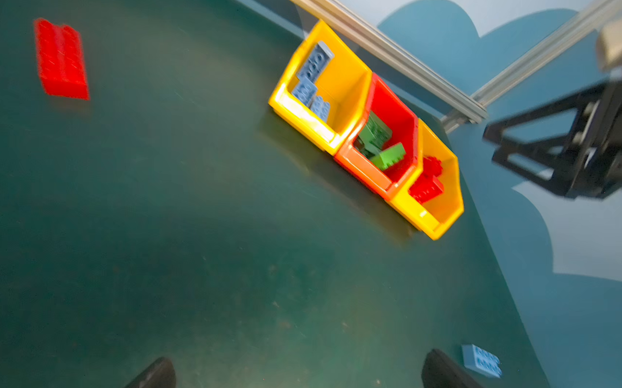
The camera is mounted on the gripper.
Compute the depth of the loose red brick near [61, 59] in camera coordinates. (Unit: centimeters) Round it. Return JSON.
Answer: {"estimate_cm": 23}
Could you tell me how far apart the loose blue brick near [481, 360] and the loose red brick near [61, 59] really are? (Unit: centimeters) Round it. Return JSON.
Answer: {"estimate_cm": 66}
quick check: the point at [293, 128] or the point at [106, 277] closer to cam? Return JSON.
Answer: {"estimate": "point at [106, 277]"}
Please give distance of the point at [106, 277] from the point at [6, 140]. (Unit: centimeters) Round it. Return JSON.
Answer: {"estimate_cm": 13}
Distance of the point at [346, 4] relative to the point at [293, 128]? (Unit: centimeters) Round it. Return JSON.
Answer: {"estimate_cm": 31}
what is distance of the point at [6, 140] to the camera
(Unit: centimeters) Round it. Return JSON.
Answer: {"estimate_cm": 19}
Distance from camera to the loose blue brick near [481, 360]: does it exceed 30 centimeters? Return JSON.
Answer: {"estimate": true}
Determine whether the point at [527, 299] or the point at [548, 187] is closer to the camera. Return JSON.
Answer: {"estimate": "point at [548, 187]"}
